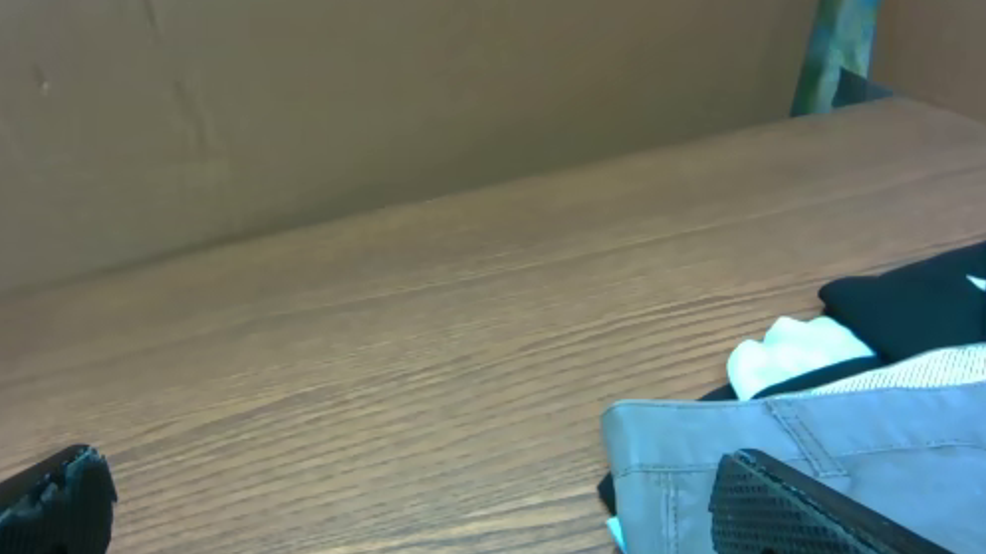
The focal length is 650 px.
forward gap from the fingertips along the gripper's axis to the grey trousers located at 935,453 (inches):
4.9
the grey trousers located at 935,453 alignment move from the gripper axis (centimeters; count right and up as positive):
(20.6, -10.8)
